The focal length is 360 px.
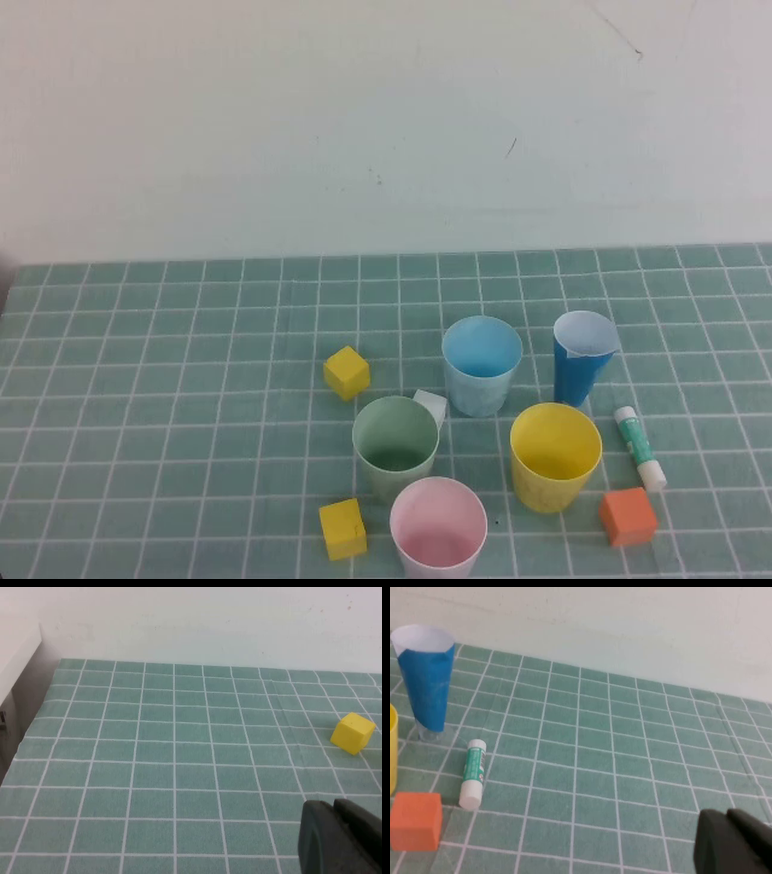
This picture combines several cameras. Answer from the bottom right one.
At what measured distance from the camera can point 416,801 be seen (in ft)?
0.99

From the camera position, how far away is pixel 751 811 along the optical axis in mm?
433

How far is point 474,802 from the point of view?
344 mm

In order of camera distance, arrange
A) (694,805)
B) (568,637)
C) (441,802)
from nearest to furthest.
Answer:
1. (441,802)
2. (694,805)
3. (568,637)

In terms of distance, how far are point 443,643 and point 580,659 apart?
295mm

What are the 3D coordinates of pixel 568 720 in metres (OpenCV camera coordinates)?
(-0.012, -0.020, 0.490)

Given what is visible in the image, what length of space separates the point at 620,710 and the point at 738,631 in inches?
9.18

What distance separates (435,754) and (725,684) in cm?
49.0

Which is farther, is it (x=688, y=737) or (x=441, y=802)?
(x=688, y=737)

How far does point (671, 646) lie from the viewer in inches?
23.30

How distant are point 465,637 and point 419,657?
0.924ft

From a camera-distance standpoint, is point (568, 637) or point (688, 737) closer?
point (688, 737)

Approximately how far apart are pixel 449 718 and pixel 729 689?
472 mm

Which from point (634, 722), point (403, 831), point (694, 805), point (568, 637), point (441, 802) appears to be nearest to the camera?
point (403, 831)

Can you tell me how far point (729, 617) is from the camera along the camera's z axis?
561 millimetres

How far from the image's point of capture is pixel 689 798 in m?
0.43

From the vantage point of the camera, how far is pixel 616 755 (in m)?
0.46

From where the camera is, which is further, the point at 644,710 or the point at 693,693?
the point at 693,693

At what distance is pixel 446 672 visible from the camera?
1.130ft

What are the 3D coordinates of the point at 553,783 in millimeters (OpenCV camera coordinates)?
(-26, 54, 398)

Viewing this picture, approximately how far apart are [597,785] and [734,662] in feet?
1.18

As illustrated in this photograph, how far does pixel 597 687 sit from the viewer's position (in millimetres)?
572

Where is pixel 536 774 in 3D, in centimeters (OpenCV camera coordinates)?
(-4.5, 4.4, 40.3)
